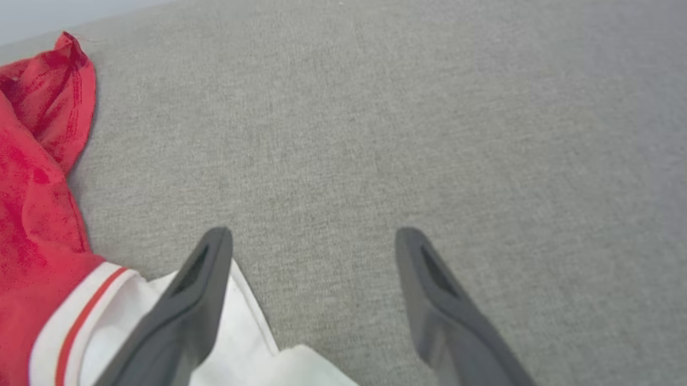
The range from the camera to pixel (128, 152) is 24.1 cm.
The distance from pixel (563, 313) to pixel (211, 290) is 14.1 cm.
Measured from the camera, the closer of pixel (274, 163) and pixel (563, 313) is pixel (563, 313).
